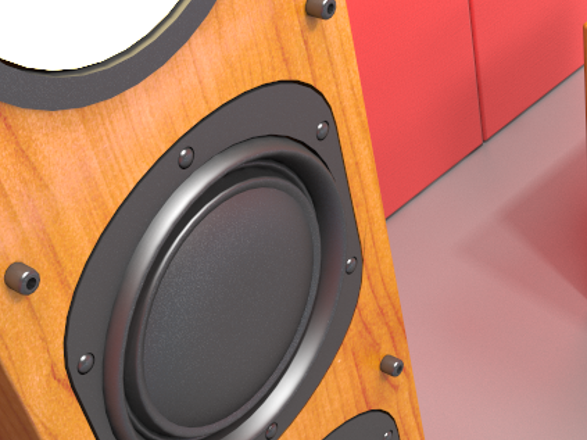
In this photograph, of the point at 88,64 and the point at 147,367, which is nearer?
the point at 88,64

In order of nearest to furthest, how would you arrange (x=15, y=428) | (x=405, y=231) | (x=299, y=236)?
(x=15, y=428)
(x=299, y=236)
(x=405, y=231)

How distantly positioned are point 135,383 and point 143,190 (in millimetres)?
81

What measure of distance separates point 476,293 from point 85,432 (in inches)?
38.6

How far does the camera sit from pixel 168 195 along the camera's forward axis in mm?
449

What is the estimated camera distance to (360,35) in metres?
1.33

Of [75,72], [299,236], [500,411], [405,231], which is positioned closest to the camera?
[75,72]

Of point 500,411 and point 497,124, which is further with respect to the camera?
point 497,124

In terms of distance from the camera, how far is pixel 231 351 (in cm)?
50

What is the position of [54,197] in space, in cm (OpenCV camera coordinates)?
(-8, -1, 40)

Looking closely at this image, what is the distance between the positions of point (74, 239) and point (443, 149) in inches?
44.7

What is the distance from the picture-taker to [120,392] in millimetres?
455

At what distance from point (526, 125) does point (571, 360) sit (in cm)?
38

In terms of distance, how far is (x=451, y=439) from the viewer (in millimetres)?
1256

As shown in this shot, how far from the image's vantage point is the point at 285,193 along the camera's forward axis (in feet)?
1.66

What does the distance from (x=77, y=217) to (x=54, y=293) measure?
0.09ft

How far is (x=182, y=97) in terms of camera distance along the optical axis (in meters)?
0.44

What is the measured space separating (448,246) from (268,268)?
0.97 metres

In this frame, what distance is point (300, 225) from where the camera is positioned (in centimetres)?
52

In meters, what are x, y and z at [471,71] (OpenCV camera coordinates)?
(0.21, -0.17, 1.49)

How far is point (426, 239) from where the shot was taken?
4.82 feet

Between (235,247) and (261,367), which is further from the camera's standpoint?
(261,367)

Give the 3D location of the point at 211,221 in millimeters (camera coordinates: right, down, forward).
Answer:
(-31, 1, 472)
